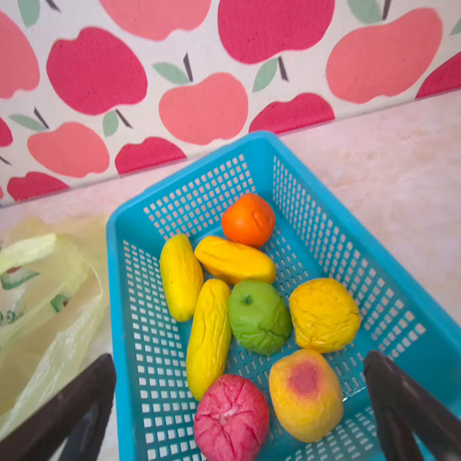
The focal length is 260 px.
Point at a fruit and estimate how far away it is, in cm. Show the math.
Position in the image: (260, 318)
Edges: (230, 327), (286, 306)
Span in pixels = √((286 − 230)² + (327 − 306)²) = 60 px
True span ≈ 6.3 cm
Depth = focal length × true span / span in pixels = 260 × 6.3 / 60 = 27.3 cm
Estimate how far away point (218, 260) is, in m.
0.338
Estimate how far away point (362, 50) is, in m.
0.445
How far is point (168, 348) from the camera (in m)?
0.300
